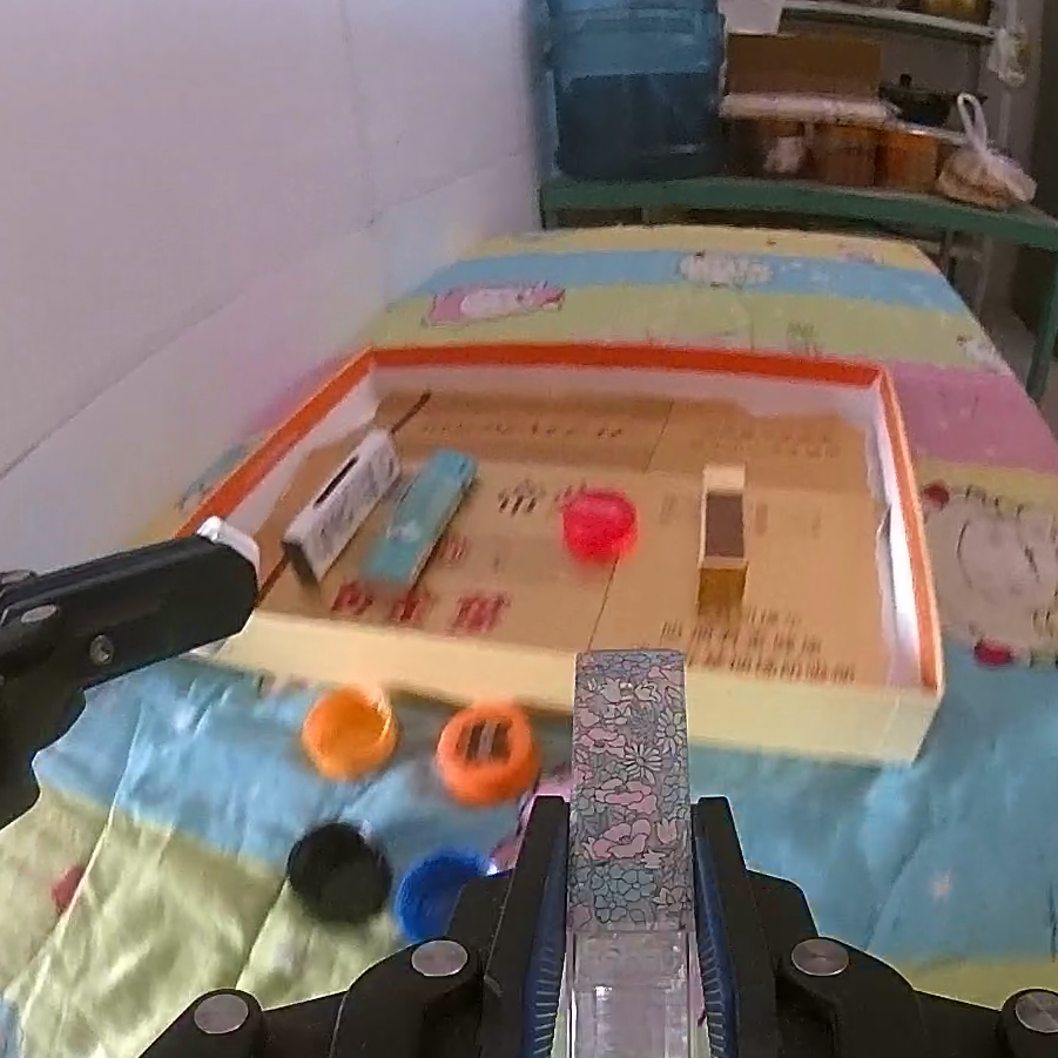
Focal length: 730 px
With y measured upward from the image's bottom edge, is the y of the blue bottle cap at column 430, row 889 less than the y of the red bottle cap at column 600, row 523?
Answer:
yes
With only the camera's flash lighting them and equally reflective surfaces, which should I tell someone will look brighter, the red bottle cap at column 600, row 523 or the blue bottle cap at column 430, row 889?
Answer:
the blue bottle cap
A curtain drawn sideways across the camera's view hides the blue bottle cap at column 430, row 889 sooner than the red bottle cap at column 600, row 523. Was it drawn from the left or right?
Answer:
left
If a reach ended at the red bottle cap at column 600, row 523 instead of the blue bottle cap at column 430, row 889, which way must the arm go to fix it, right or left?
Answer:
left
